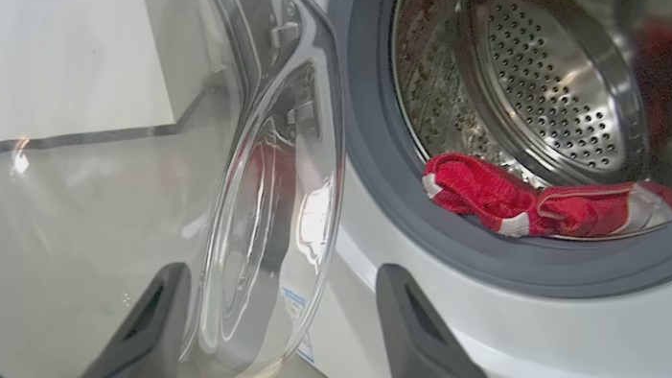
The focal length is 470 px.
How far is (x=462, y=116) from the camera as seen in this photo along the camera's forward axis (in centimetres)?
68.7

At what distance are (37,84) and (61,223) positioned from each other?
6.1 cm

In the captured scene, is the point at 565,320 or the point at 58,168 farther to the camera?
the point at 565,320

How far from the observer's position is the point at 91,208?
0.205 meters

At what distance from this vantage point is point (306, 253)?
32.3cm

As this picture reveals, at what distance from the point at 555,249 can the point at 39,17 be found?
1.279 ft

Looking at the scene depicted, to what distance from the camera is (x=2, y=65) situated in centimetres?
17.1

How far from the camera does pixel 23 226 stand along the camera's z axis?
18.2 centimetres

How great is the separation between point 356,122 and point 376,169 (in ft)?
0.162

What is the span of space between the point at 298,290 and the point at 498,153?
468 mm

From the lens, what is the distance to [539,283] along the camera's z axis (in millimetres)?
375

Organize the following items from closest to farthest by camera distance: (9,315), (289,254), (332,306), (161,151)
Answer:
(9,315)
(161,151)
(289,254)
(332,306)

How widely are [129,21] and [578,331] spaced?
0.369 metres

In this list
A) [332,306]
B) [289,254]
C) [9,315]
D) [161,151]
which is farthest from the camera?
[332,306]

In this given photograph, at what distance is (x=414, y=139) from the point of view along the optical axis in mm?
510

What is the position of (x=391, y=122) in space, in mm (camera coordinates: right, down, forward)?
(55, -68, 491)

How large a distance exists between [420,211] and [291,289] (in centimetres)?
18.7

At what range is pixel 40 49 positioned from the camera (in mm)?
184

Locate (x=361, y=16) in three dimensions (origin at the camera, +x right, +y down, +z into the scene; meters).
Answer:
(0.022, -0.151, 0.422)

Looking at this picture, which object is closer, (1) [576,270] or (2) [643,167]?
(1) [576,270]

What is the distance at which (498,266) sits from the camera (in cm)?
39.9

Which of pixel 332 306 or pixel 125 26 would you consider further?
pixel 332 306

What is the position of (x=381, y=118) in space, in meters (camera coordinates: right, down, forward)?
(0.044, -0.070, 0.481)
